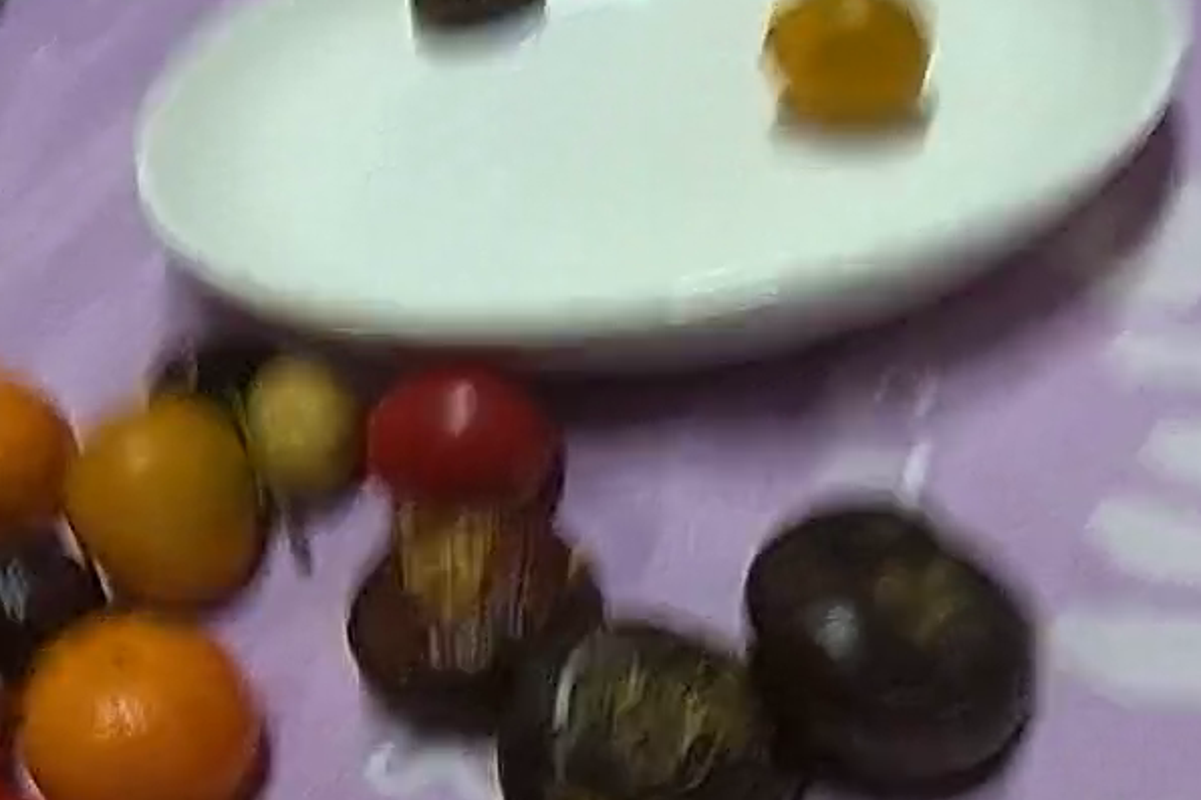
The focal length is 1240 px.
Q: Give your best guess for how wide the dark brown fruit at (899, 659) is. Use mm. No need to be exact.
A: 39 mm.
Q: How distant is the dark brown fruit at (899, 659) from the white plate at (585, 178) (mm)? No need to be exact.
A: 167 mm.
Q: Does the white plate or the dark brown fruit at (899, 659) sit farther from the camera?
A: The white plate.
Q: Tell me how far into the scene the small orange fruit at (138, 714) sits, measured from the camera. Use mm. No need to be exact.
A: 175 mm.
